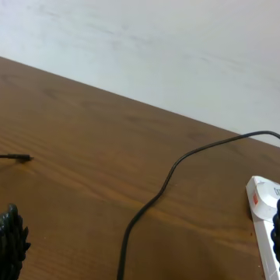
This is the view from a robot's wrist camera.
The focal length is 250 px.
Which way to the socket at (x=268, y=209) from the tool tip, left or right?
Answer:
Right
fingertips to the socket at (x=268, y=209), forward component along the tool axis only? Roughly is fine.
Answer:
7 inches
